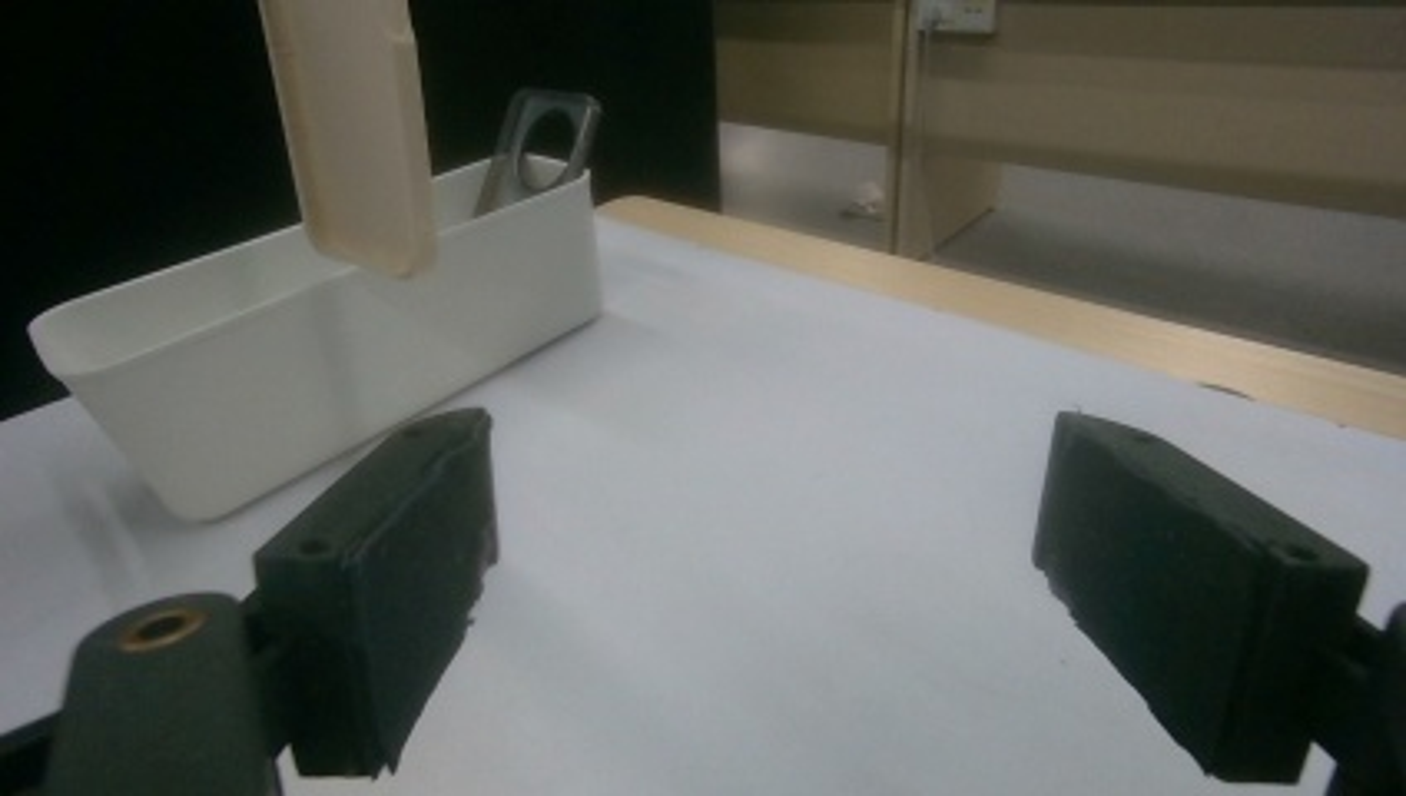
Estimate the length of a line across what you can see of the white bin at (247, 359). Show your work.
Real size: about 25.4 cm
Edge pixels: (102, 422), (595, 256)
Apparent size = sqrt((595 - 102)^2 + (422 - 256)^2) = 520 px
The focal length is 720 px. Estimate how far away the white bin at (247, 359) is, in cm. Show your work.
Distance = focal length * real size / apparent size = 720 * 25.4 / 520 = 35.2 cm
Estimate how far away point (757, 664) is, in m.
0.26
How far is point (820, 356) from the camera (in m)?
0.42
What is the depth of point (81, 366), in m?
0.34
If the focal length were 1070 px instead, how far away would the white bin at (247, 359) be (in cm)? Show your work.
Distance = focal length * real size / apparent size = 1070 * 25.4 / 520 = 52.3 cm
